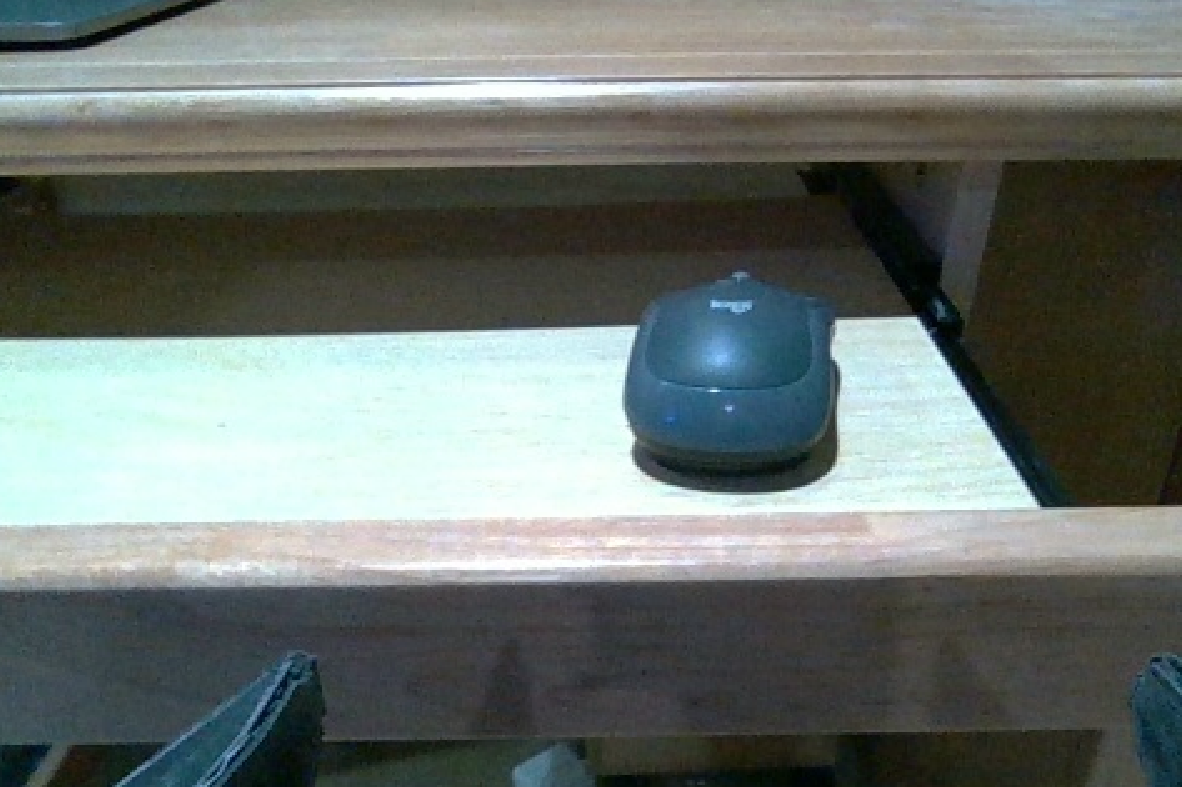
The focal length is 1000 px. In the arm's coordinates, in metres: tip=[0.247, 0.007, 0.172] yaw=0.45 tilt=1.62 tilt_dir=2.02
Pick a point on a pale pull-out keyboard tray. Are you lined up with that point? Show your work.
Pale pull-out keyboard tray: pixel (216, 420)
Where the gripper would land, going straight down: below the image
Error right in the image ≈ -0.138 m
Error up in the image ≈ 0.194 m
Image right, in the arm's axes = (cos(yaw), sin(yaw)) = (cos(0.45), sin(0.45)) = (0.900, 0.435)
Image up, in the arm's axes = (-sin(yaw), cos(yaw)) = (-0.435, 0.900)
Move = error right × image right + error up × image up = -0.138 × (0.900, 0.435) + 0.194 × (-0.435, 0.900) = (-0.209, 0.115) m
Target = tip + move = (0.247, 0.007) + (-0.209, 0.115) = (0.038, 0.122) m
Length of the move = √((-0.209)² + 0.115²) = 0.239 m
Lined up (within 0.02 m)? 0.239 ≥ 0.02, so no
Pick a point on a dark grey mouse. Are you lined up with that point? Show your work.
Dark grey mouse: pixel (730, 376)
Where the gripper would land, going straight down: below the image
Error right in the image ≈ 0.014 m
Error up in the image ≈ 0.156 m
Image right, in the arm's axes = (cos(yaw), sin(yaw)) = (cos(0.45), sin(0.45)) = (0.900, 0.435)
Image up, in the arm's axes = (-sin(yaw), cos(yaw)) = (-0.435, 0.900)
Move = error right × image right + error up × image up = 0.014 × (0.900, 0.435) + 0.156 × (-0.435, 0.900) = (-0.055, 0.146) m
Target = tip + move = (0.247, 0.007) + (-0.055, 0.146) = (0.192, 0.153) m
Length of the move = √((-0.055)² + 0.146²) = 0.156 m
Lined up (within 0.02 m)? 0.156 ≥ 0.02, so no
